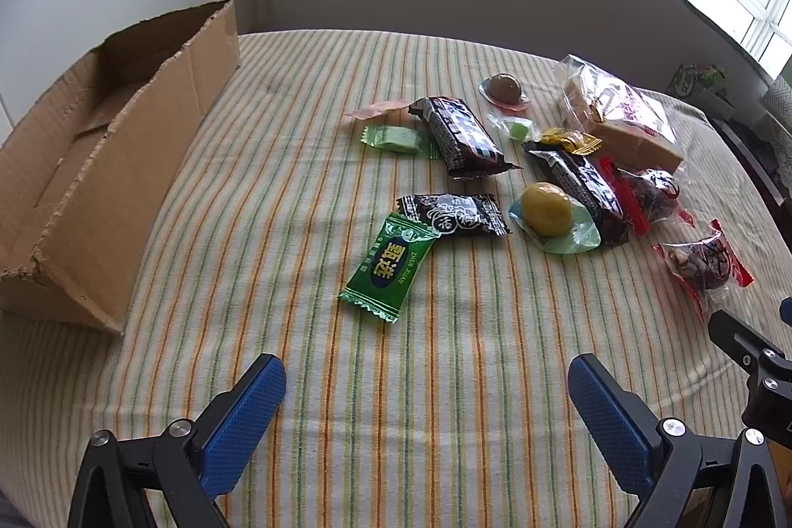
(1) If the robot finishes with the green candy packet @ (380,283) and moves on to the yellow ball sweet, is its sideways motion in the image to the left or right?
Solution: right
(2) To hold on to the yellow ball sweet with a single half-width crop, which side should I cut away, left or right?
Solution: left
